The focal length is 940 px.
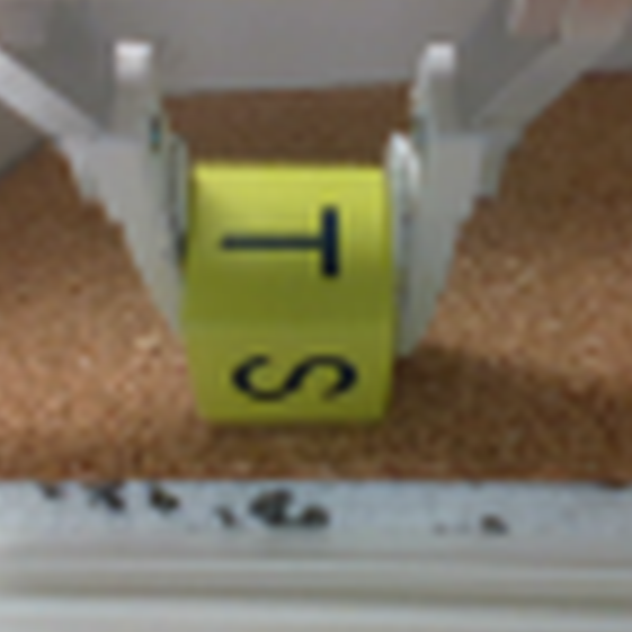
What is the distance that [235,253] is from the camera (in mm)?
168

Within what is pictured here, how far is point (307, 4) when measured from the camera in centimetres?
44.3

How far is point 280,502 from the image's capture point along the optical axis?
0.174 metres

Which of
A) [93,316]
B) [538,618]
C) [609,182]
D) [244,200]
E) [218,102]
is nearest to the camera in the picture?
[538,618]

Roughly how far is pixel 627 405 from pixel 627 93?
0.248 metres

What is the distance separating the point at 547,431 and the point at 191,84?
1.109 ft

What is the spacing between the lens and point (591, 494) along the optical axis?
16.5 cm

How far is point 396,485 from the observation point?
0.170m

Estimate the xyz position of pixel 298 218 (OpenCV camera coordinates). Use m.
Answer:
(-0.003, -0.018, 0.171)

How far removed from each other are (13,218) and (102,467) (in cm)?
16.1

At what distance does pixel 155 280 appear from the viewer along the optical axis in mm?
172

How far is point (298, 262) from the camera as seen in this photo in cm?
16.7

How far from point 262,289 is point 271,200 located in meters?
0.018

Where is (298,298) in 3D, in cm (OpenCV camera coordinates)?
(-0.3, -0.3, 16.5)

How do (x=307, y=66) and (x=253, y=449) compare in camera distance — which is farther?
(x=307, y=66)

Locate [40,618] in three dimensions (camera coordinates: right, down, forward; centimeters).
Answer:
(-4.6, 5.1, 16.1)

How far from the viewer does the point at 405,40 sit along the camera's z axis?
44.5 cm

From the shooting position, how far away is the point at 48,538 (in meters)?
0.180

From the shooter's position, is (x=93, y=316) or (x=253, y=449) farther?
(x=93, y=316)

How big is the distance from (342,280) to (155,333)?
72mm

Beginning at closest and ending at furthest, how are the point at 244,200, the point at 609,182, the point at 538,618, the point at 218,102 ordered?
the point at 538,618 < the point at 244,200 < the point at 609,182 < the point at 218,102

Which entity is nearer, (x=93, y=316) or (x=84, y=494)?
(x=84, y=494)

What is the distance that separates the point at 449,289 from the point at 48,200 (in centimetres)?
16.0
